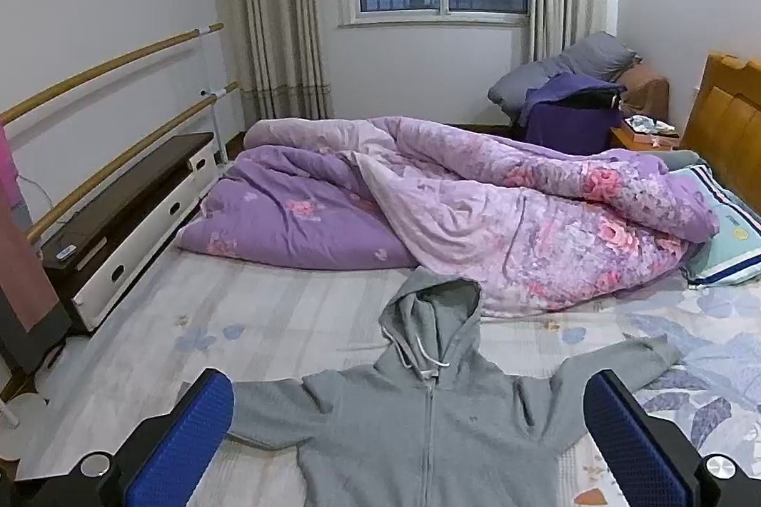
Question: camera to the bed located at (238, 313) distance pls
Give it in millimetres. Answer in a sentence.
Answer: The range from the camera to the bed located at (238, 313) is 1083 mm.

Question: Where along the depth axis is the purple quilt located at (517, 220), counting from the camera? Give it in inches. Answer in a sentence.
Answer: The camera is separated from the purple quilt located at (517, 220) by 46.8 in.

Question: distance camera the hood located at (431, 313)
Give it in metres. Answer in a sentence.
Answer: The hood located at (431, 313) appears at a camera distance of 1.046 m.

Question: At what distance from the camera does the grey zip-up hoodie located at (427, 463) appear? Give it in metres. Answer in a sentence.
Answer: The range from the camera to the grey zip-up hoodie located at (427, 463) is 0.742 m.

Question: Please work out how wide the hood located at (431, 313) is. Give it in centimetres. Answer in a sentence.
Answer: To fit around the hood located at (431, 313), the fingers should spread 23.8 cm.

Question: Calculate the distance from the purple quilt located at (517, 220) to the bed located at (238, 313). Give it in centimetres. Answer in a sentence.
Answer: distance from the purple quilt located at (517, 220) to the bed located at (238, 313) is roughly 79.5 cm

